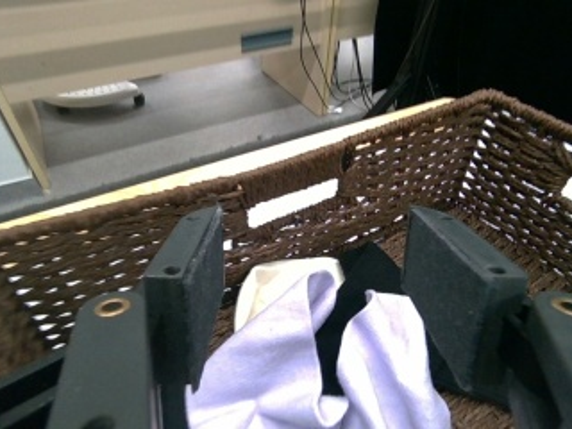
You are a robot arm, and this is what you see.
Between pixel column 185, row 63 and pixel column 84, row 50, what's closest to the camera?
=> pixel column 84, row 50
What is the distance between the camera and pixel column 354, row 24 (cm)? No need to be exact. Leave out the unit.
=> 159
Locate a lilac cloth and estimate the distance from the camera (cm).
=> column 288, row 367, 22 centimetres
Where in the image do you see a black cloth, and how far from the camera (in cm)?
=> column 369, row 267, 27 centimetres
